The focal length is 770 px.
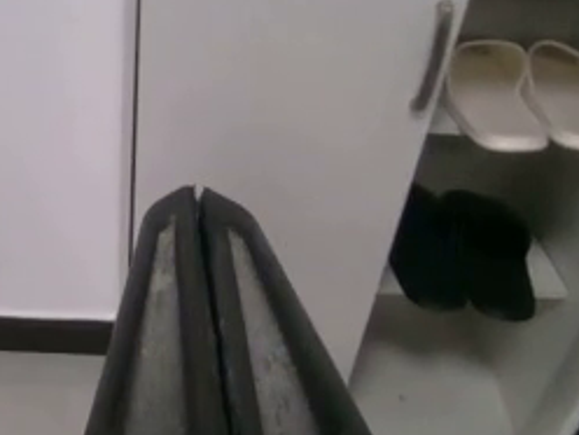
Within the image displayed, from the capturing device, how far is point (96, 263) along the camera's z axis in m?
0.955

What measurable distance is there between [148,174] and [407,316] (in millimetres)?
546

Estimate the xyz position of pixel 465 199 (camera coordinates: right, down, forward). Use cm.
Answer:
(18.5, -1.8, 88.8)

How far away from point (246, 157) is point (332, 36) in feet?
0.357

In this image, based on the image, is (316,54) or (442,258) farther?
(442,258)

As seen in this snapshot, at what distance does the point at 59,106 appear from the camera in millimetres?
807

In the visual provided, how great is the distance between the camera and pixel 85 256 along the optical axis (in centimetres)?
94.4

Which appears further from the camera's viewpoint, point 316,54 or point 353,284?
point 353,284

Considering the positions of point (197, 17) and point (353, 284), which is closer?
point (197, 17)

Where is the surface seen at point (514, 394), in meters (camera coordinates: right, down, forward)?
(0.248, 0.201, 0.923)

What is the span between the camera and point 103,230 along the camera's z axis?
908 millimetres

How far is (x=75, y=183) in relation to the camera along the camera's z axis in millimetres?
872

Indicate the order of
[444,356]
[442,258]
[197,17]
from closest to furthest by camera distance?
[197,17], [442,258], [444,356]

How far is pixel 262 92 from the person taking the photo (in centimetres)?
54.9

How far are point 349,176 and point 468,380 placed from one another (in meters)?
0.459

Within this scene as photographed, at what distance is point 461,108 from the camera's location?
67.5cm

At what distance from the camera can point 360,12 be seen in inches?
20.70

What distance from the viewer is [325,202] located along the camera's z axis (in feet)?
2.047

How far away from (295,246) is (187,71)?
0.189 m

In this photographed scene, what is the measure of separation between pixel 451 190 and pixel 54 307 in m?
0.519

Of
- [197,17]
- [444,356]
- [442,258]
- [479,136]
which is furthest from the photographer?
[444,356]

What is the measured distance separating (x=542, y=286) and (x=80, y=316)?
564 mm

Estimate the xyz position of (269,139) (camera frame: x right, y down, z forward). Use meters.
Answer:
(-0.017, -0.057, 0.575)
